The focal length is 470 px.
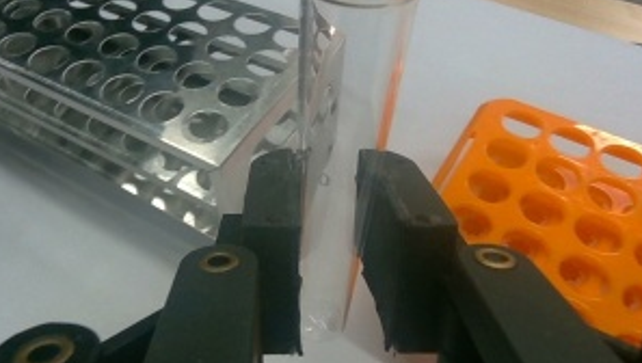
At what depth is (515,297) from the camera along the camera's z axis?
65mm

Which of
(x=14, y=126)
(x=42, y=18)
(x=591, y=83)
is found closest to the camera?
(x=42, y=18)

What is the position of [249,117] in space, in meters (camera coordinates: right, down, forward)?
(-0.029, -0.026, 0.193)

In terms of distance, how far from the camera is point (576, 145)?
9.25 inches

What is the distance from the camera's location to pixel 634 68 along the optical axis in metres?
0.34

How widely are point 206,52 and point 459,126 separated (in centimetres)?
16.3

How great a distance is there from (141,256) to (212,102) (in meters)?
0.09

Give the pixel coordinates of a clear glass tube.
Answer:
(353, 141)

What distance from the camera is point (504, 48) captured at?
350mm

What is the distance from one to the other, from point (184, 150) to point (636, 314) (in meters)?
0.18

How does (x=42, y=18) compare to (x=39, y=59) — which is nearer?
(x=39, y=59)

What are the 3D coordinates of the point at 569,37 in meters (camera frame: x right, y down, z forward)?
(0.184, -0.106, 0.360)

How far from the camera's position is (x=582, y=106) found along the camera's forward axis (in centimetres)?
31.2

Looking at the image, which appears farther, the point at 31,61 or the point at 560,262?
the point at 31,61

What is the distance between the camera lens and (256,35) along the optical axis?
22.8 centimetres

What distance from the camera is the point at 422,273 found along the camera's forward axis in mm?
76

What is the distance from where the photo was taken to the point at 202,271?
0.227 feet

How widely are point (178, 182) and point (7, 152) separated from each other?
0.14 m
